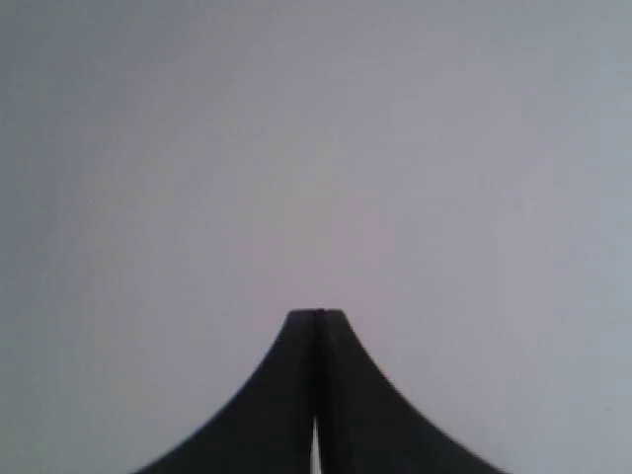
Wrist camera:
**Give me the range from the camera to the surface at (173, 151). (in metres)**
The camera is 0.514 m from the surface at (173, 151).

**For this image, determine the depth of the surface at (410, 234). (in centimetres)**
48.1 cm, roughly.

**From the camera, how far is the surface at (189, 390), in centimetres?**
Maybe 49.1 cm.

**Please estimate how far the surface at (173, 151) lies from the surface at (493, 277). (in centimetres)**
Close to 34.8 cm.

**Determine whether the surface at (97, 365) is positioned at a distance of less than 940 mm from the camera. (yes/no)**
Yes

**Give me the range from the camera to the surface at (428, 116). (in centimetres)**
Looks like 48.8 cm.

